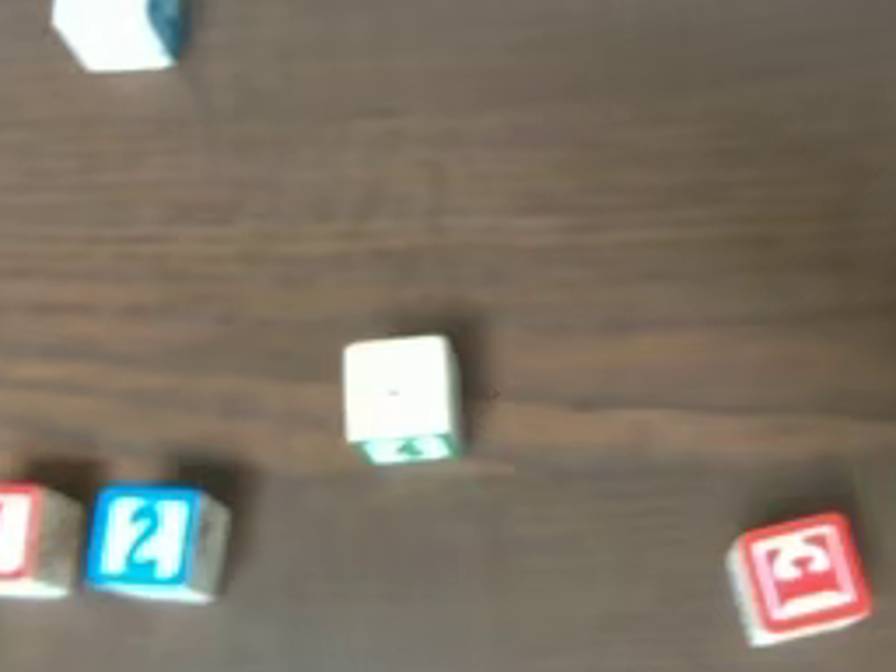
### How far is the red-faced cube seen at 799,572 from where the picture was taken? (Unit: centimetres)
The red-faced cube seen at 799,572 sits about 31.3 centimetres away.

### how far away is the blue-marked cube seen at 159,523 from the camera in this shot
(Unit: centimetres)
33.2 centimetres.

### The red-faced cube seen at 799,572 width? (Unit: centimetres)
My estimate is 3.5 centimetres.

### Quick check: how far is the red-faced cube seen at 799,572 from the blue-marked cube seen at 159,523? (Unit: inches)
About 7.2 inches.

